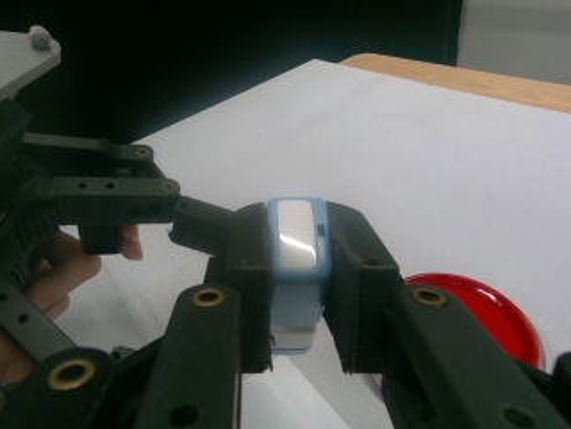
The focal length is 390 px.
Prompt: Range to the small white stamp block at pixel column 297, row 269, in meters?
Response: ~0.089 m

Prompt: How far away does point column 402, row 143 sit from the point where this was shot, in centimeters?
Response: ~36.1 cm

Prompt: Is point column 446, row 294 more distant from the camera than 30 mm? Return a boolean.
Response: true

